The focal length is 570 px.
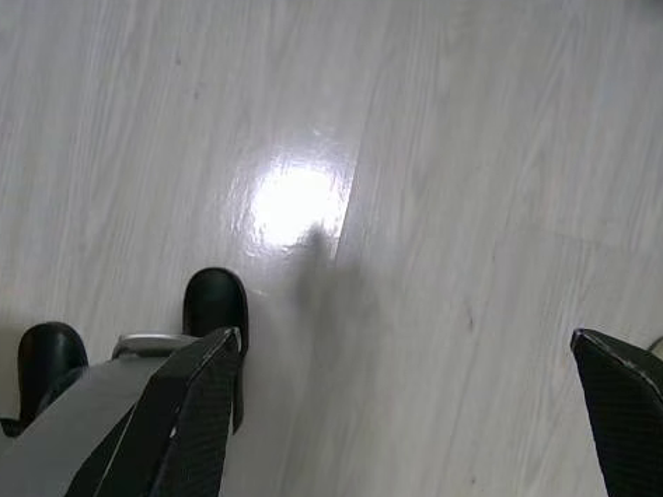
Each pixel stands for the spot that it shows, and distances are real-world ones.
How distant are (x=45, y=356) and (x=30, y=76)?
0.294 meters

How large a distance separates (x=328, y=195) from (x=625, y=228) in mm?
349

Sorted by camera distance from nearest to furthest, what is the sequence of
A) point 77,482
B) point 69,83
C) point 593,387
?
point 77,482
point 593,387
point 69,83

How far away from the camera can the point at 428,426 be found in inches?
25.59

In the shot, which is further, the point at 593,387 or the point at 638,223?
the point at 638,223

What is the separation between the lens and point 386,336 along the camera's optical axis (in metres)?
0.644

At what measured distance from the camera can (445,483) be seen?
2.144 ft

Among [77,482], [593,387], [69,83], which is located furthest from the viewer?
[69,83]

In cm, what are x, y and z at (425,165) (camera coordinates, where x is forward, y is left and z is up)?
(63.5, -10.6, 9.2)

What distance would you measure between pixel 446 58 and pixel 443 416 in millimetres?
408

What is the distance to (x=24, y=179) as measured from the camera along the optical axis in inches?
24.52

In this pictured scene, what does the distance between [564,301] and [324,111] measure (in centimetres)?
35.2

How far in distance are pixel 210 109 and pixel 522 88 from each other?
1.132 feet

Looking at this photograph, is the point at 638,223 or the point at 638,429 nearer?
the point at 638,429

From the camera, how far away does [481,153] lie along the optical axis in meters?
0.636

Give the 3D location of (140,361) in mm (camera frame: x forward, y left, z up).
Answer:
(258, 86, -51)

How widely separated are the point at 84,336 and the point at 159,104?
265 mm

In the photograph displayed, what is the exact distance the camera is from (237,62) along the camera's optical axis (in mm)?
623

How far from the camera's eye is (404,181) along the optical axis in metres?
0.636

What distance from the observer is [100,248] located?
0.629 m

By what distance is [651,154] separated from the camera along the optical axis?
0.643m

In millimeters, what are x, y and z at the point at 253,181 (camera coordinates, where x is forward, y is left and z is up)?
(630, 85, 73)

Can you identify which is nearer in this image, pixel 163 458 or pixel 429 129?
pixel 163 458
